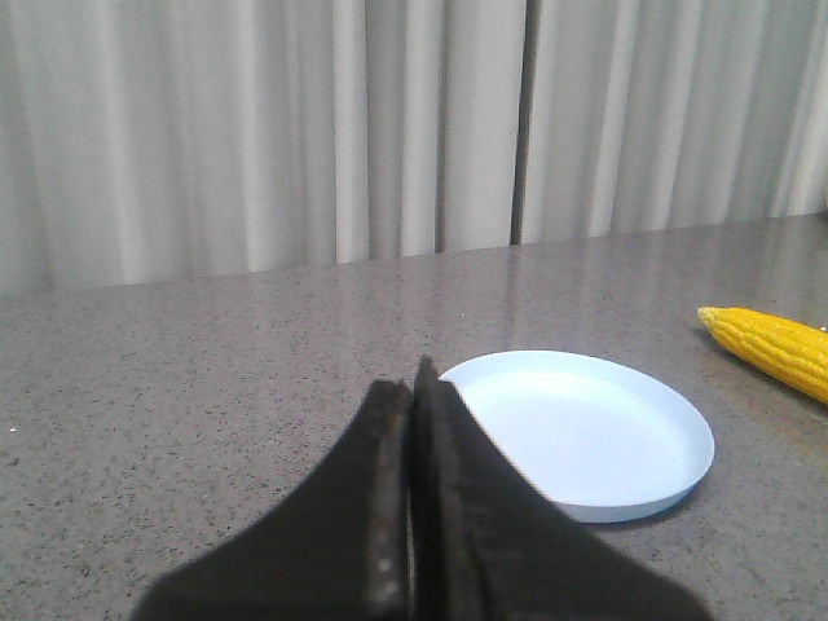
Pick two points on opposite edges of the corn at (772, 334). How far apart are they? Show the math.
Real span: about 4.6 cm
Edges: (758, 366), (781, 317)
Apparent span = sqrt((781 - 758)^2 + (366 - 317)^2) = 54 px
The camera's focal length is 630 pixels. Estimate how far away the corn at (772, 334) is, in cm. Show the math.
Distance = focal length * real span / apparent span = 630 * 4.6 / 54 = 53.7 cm
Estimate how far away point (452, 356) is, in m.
0.55
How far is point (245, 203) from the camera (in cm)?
73.1
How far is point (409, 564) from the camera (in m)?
0.18
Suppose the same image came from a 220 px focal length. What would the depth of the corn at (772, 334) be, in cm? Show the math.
Distance = focal length * real span / apparent span = 220 * 4.6 / 54 = 18.7 cm
